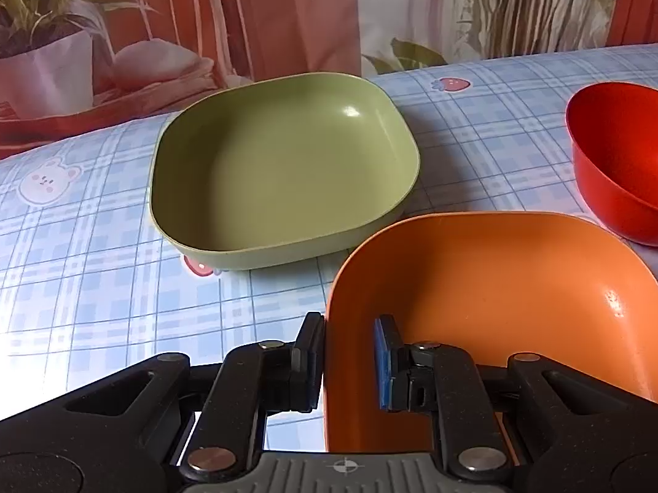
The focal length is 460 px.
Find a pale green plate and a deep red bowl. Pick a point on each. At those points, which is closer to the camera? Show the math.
Pale green plate: at (295, 167), depth ≈ 27.1 cm
Deep red bowl: at (657, 173), depth ≈ 23.5 cm
Compare the depths: 23.5 < 27.1
Answer: deep red bowl
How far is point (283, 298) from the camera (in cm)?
20.8
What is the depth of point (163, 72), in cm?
40.1
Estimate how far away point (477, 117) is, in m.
0.295
